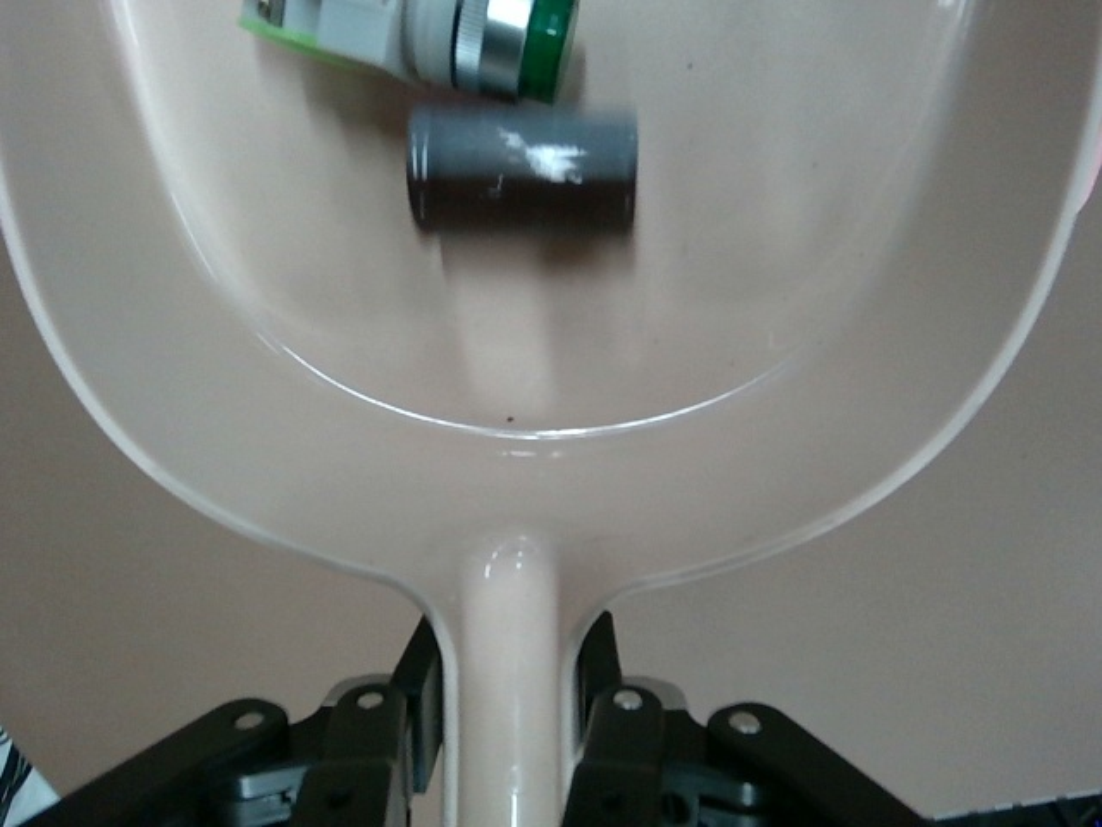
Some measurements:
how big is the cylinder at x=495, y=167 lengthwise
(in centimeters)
~5.5 cm
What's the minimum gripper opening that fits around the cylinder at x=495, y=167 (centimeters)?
~2.8 cm
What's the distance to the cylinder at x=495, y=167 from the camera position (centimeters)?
~16.2 cm
